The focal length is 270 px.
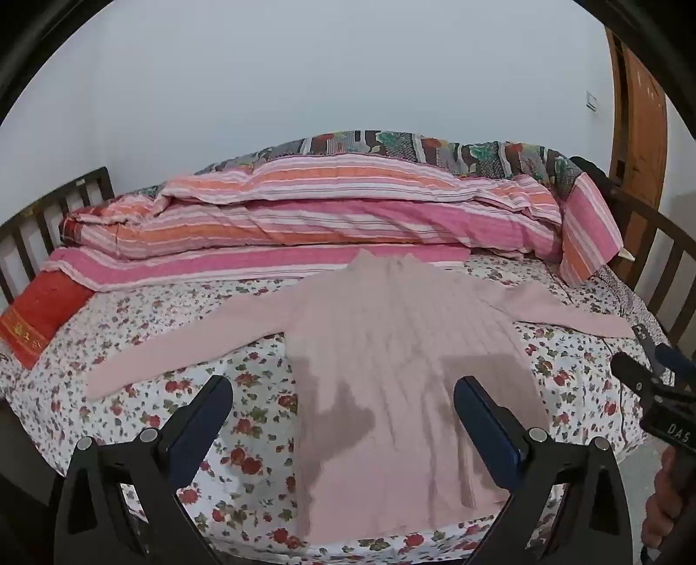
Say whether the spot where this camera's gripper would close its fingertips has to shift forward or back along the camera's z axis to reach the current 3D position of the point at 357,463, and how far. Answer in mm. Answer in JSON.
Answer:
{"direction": "forward", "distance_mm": 120}

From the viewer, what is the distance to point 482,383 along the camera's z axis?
312 mm

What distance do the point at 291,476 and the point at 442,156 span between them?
784mm

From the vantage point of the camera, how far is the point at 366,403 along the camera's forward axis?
0.999 ft

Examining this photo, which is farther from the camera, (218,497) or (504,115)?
(504,115)

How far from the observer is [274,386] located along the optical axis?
32.8cm

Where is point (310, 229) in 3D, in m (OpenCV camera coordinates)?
(-0.074, -0.162, 0.579)

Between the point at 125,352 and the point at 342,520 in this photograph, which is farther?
the point at 125,352

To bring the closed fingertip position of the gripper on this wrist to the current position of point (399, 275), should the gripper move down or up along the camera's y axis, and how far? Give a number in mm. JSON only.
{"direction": "up", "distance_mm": 90}

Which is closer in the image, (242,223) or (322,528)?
(322,528)

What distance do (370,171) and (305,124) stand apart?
31.7cm

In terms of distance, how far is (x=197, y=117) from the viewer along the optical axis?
2.160ft

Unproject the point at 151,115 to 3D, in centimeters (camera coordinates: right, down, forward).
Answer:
(-73.1, -71.1, 62.5)

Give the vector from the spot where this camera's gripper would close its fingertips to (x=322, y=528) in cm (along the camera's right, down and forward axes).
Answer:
(-2.1, 18.8, 6.3)

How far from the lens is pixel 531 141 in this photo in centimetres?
60.0

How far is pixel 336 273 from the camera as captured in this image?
54.7 cm

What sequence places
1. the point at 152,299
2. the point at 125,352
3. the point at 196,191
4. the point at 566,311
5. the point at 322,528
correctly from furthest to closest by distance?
the point at 196,191 > the point at 152,299 > the point at 566,311 > the point at 125,352 > the point at 322,528

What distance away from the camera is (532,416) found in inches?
10.50

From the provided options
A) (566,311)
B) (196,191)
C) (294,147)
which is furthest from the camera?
(294,147)

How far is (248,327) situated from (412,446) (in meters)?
0.30

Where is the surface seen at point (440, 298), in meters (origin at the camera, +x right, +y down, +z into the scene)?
(0.178, -0.007, 0.470)

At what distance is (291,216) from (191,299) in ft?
0.92

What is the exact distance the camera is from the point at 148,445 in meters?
0.06

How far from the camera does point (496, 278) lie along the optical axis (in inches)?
21.46

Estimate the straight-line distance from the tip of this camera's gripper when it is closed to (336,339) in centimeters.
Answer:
27.1

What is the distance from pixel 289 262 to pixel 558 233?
2.443 feet

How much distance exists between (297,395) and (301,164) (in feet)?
1.65
